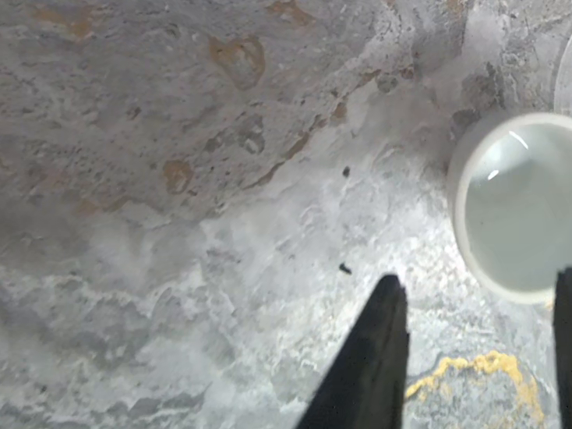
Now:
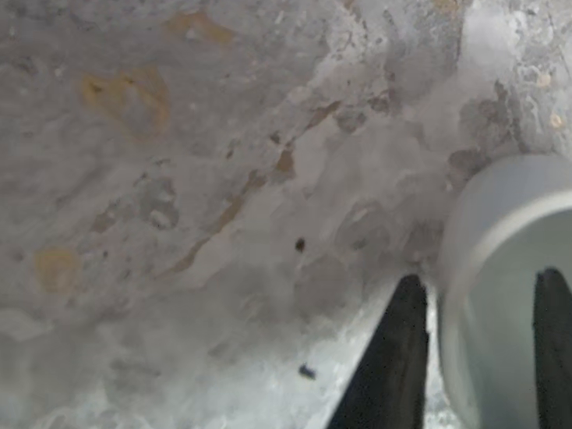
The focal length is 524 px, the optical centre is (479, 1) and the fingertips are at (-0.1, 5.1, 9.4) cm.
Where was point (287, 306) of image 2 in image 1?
[334, 217]
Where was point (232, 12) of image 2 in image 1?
[312, 3]
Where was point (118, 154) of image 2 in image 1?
[228, 96]
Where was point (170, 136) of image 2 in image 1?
[263, 86]
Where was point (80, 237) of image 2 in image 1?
[196, 154]
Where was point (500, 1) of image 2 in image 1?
[492, 6]
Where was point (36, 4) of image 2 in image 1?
out of view
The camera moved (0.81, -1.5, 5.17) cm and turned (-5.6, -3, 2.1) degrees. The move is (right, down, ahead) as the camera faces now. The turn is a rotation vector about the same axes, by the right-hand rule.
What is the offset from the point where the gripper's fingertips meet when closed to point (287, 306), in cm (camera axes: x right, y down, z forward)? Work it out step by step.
In image 1: (334, 217)
Lens distortion: small
Without the rotation = (334, 217) rotated by (5.6, 3, -2.1) degrees = (374, 161)
Parallax in y = 161 - 306 = -145 px
Pixels from centre = 161 - 1 = 160 px
Depth = (focal length * move down - pixels from centre * move ahead) / parallax = (524 * (-1.5) - 160 * 5.17) / (-145) = (-786 - 827.2) / (-145) = -1613.2 / (-145) = 11.1 cm
Right of the camera ≈ -4.1 cm
Down from the camera ≈ 6.0 cm
From the fingertips = (right, down, depth) - fingertips = (-4.1, 6.0, 11.1) - (-0.1, 5.1, 9.4) = (-4.0, 0.9, 1.7) cm
Between the fingers? maybe
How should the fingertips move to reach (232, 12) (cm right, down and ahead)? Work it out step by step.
In image 1: (312, 3)
Lens distortion: small
Without the rotation = (312, 3) rotated by (5.6, 3, -2.1) degrees = (340, -42)
Parallax in x = 340 - 232 = 108 px
Pixels from centre = 340 - 479 = -139 px
Depth = (focal length * move right - pixels from centre * move ahead) / parallax = (524 * 0.81 - (-139) * 5.17) / 108 = (424.44 - (-718.63)) / 108 = 1143.07 / 108 = 10.6 cm
Right of the camera = (x - centre x) * depth / focal length = (232 - 479) * 10.6 / 524 = -5.0 cm
Down from the camera = (y - centre y) * depth / focal length = (12 - 1) * 10.6 / 524 = 0.2 cm
From the fingertips = (right, down, depth) - fingertips = (-5.0, 0.2, 10.6) - (-0.1, 5.1, 9.4) = (-4.9, -4.9, 1.2) cm
Between the fingers? no
